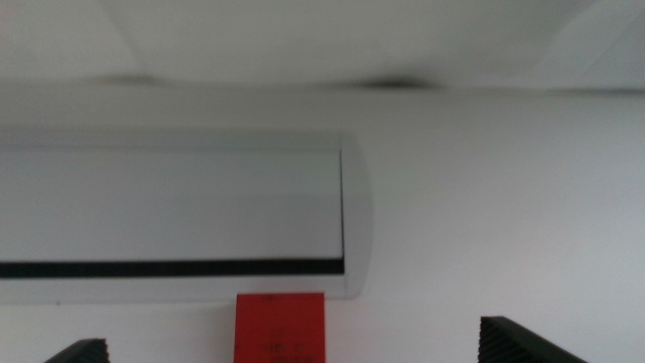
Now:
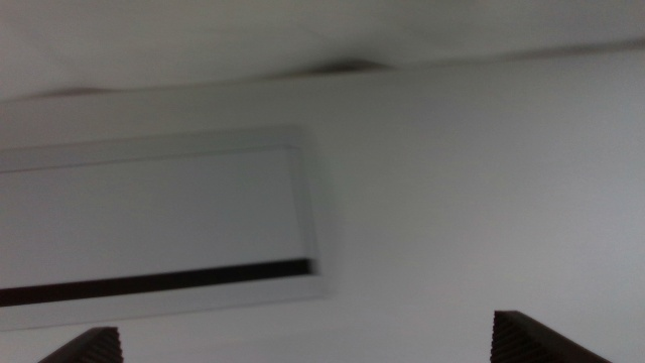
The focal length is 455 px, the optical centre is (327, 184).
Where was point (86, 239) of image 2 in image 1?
[88, 211]
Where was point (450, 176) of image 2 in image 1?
[492, 180]
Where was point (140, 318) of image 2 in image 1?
[141, 303]
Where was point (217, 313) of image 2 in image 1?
[226, 305]
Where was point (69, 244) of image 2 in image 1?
[68, 215]
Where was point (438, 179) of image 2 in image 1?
[479, 182]
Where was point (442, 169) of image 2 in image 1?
[484, 171]
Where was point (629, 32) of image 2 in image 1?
out of view
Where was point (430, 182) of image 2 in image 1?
[470, 183]
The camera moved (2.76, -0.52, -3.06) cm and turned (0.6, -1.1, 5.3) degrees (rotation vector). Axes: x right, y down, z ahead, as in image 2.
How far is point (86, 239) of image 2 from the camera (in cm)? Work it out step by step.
In image 1: (88, 211)
Lens distortion: small
Corrected for the turn = (88, 211) rotated by (-0.6, 1.1, -5.3) degrees = (102, 237)
Parallax in x = 102 - 86 = 16 px
Pixels from centre = 102 - 327 = -225 px
Depth = (focal length × move right - pixels from centre × move ahead) / parallax = (455 × 2.76 - (-225) × (-3.06)) / 16 = (1255.8 - 688.5) / 16 = 567.3 / 16 = 35.5 cm
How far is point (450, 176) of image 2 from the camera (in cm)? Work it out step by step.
In image 1: (492, 180)
Lens distortion: small
Corrected for the turn = (492, 180) rotated by (-0.6, 1.1, -5.3) degrees = (501, 169)
Parallax in x = 501 - 450 = 51 px
Pixels from centre = 501 - 327 = 174 px
Depth = (focal length × move right - pixels from centre × move ahead) / parallax = (455 × 2.76 - 174 × (-3.06)) / 51 = (1255.8 - (-532.44)) / 51 = 1788.24 / 51 = 35.1 cm
